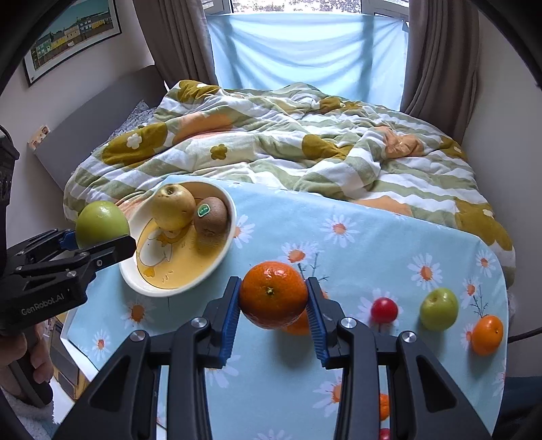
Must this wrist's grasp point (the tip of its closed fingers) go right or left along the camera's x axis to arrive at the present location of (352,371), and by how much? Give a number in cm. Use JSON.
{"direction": "right", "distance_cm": 2.5}

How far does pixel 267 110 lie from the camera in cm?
80.4

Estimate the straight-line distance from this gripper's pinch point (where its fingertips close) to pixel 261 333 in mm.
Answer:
121

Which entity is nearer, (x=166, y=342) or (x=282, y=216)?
(x=166, y=342)

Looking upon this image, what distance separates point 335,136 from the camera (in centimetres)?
74.6

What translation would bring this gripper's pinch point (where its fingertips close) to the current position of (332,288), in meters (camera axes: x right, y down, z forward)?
(0.073, 0.034, 0.111)

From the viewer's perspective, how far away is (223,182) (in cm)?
37.3

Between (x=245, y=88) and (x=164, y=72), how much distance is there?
2.147 ft

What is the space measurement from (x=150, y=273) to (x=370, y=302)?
30.4 cm

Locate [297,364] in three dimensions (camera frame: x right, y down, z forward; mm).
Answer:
(29, 146, 193)

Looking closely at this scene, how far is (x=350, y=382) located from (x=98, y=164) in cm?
106.6

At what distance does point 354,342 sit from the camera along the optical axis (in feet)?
0.21

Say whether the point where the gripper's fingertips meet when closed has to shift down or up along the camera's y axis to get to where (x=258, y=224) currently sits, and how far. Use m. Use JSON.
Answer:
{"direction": "up", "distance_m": 0.047}

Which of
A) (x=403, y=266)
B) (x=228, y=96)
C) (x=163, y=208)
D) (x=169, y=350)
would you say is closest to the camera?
(x=169, y=350)

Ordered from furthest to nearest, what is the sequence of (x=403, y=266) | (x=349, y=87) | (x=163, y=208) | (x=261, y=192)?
(x=349, y=87) → (x=261, y=192) → (x=163, y=208) → (x=403, y=266)

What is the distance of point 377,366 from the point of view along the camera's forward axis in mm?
52

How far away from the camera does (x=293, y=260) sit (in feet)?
0.88

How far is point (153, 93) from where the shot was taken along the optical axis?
110.0cm

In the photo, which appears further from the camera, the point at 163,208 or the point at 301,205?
the point at 301,205

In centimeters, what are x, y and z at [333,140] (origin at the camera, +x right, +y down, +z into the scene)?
(24.1, -35.4, 73.4)

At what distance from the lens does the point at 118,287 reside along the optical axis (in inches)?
10.34

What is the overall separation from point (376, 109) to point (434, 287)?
3.386 feet

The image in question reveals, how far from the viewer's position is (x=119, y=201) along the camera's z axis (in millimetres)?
658

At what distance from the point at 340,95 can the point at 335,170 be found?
1.02 meters

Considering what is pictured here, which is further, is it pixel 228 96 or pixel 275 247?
pixel 228 96

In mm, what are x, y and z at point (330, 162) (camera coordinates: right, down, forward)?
(166, -194, 547)

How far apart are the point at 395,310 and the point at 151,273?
1.067ft
